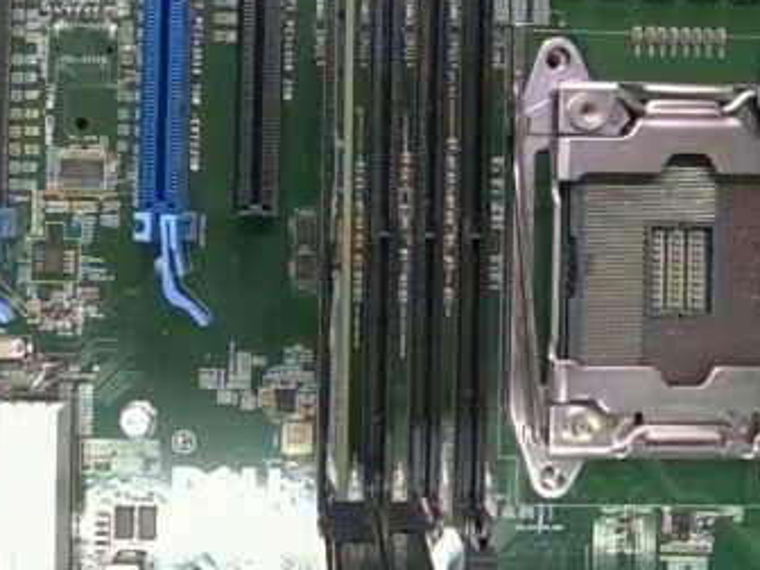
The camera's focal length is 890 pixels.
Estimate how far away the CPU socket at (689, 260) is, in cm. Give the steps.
Real span ≈ 8.3 cm
Opposite edges: (688, 457), (691, 86)
Span in pixels = √((691 - 688)² + (457 - 86)²) = 371 px
Depth = focal length · real span / span in pixels = 890 · 8.3 / 371 = 19.9 cm
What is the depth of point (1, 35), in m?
0.200
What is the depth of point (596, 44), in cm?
20.3
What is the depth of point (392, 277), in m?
0.199
